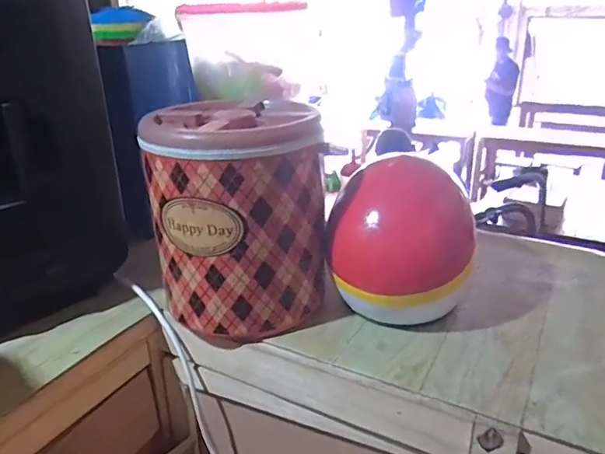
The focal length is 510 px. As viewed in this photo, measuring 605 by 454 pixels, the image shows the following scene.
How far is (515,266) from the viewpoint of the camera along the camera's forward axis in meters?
0.962

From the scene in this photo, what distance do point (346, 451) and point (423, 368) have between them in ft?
0.642

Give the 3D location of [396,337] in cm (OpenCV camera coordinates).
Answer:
(14.5, 17.0, 77.9)

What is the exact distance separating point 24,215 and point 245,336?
1.236ft

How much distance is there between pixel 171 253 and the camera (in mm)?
747

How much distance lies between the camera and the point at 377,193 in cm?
75.3

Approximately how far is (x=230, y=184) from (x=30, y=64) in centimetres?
33.3

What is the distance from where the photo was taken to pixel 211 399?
880 millimetres

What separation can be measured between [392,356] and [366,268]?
13.3cm

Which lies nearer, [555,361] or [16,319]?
[555,361]

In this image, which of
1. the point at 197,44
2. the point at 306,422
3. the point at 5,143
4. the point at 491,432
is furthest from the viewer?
the point at 197,44

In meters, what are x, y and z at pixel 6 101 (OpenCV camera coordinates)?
(-0.407, -0.173, 0.699)

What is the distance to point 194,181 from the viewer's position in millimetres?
675

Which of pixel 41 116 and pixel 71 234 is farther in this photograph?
pixel 71 234

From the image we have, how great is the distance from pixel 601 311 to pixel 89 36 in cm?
92.1

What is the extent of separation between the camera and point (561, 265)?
38.31 inches

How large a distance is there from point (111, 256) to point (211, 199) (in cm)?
33.8

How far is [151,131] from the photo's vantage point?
0.716 m

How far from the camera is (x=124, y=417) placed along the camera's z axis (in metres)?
0.854

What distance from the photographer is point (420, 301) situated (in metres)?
0.688

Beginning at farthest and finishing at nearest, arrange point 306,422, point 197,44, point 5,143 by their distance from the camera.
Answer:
point 197,44
point 306,422
point 5,143

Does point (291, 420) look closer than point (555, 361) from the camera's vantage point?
No

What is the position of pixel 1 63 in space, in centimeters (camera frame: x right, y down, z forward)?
(-40.5, -22.0, 68.3)
